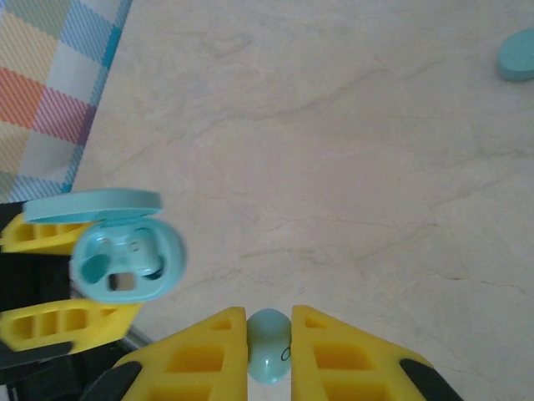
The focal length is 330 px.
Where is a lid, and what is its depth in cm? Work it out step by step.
Location: (112, 204)
Edges: (24, 211), (160, 199)
Apparent span = sqrt((160 - 24)**2 + (211 - 199)**2) = 137 px
Actual span ~ 5.5 cm
Distance = focal length * actual span / apparent span = 330 * 5.5 / 137 = 13.2 cm
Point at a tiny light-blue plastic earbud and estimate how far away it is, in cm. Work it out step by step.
Location: (268, 326)
Edges: (269, 308), (269, 383)
Apparent span = 383 - 308 = 75 px
Actual span ~ 1.9 cm
Distance = focal length * actual span / apparent span = 330 * 1.9 / 75 = 8.4 cm
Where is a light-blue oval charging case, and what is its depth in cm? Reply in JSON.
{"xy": [134, 246], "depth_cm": 15.3}
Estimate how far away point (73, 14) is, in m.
0.620
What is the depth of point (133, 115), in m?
0.582
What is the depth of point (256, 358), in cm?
8.5
